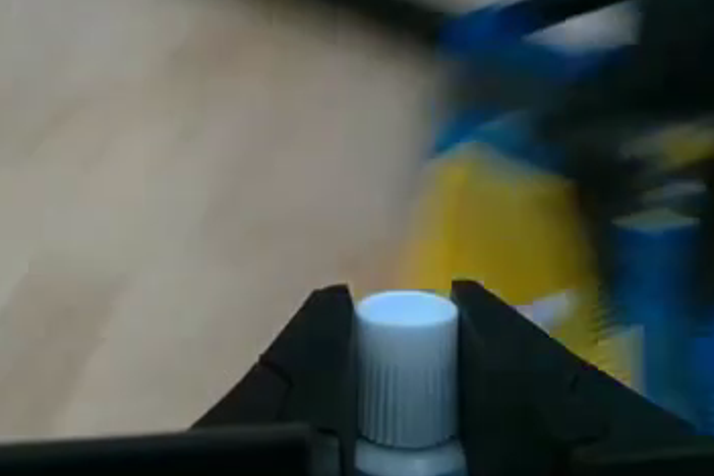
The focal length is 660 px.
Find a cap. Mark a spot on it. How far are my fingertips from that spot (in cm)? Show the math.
Where the fingertips would meet: at (404, 305), depth ~ 11.0 cm
Cap: at (407, 322), depth ~ 9.0 cm
Ahead = object depth - fingertip depth = 9.0 - 11.0 = -2.0 cm
Right of the fingertips ~ -0.1 cm
Down from the fingertips ~ -0.1 cm
Straight-line distance = sqrt(ahead**2 + right**2 + down**2) = sqrt((-2.0)**2 + (-0.1)**2 + (-0.1)**2) = 2.0 cm
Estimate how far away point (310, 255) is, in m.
0.38
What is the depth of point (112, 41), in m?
0.45
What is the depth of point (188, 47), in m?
0.47
